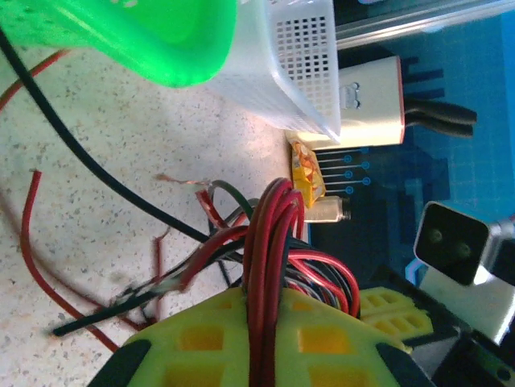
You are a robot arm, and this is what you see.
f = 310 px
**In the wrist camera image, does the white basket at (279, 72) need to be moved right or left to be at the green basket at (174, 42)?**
Left

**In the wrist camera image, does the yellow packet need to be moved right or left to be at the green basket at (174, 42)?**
Left

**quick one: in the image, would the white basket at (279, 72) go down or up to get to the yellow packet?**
Down

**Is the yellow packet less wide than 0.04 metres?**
No

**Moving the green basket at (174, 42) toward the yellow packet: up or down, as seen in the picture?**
Down

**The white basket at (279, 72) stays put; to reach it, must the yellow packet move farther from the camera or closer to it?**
Closer

